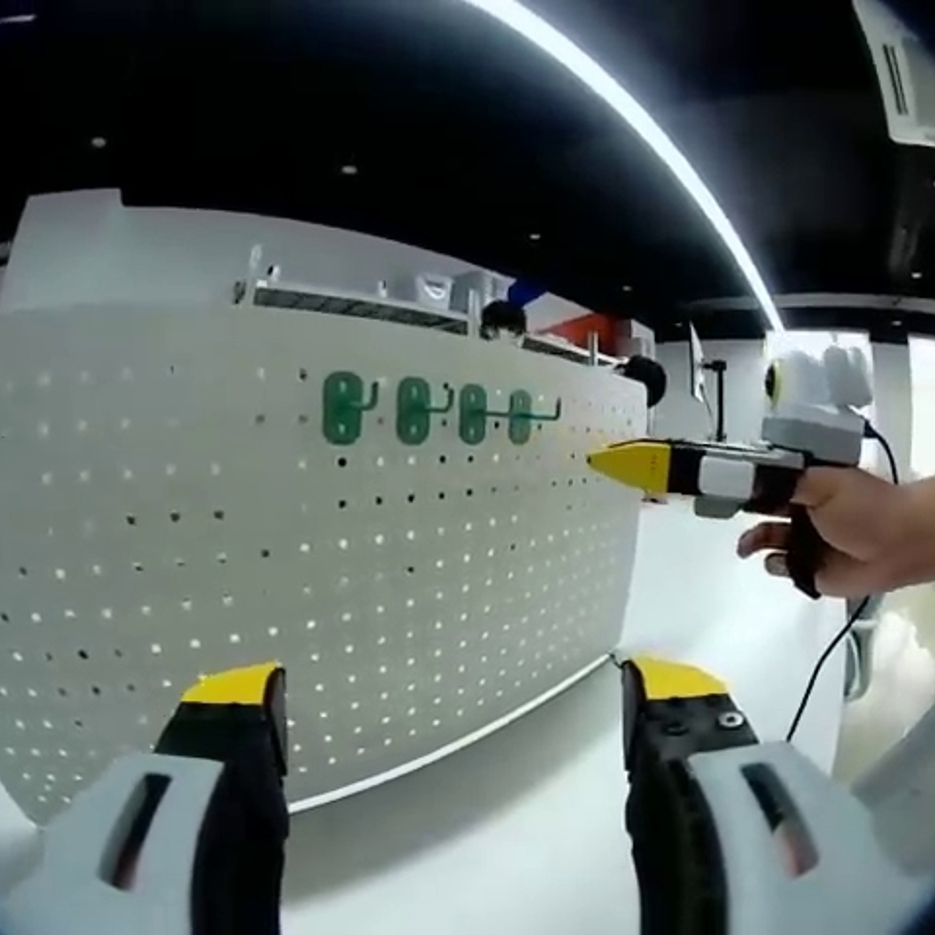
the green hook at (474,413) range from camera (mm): 305
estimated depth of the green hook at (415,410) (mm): 273
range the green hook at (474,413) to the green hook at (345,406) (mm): 103
